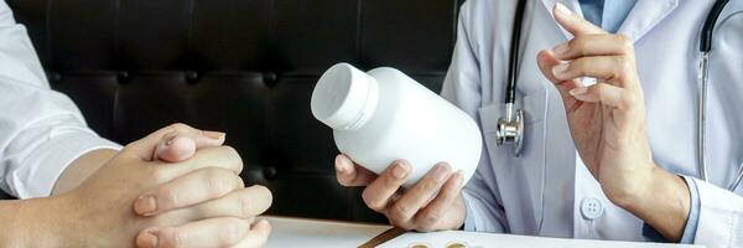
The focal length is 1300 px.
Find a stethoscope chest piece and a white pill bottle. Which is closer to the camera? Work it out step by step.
Stethoscope chest piece: pixel (512, 132), depth ≈ 118.2 cm
White pill bottle: pixel (394, 122), depth ≈ 90.6 cm
Depths: 90.6 < 118.2
Closer: white pill bottle
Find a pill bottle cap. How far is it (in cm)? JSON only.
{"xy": [344, 97], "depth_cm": 88.8}
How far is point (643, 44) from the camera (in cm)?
113.1
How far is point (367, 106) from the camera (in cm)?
89.5
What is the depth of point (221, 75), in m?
1.577
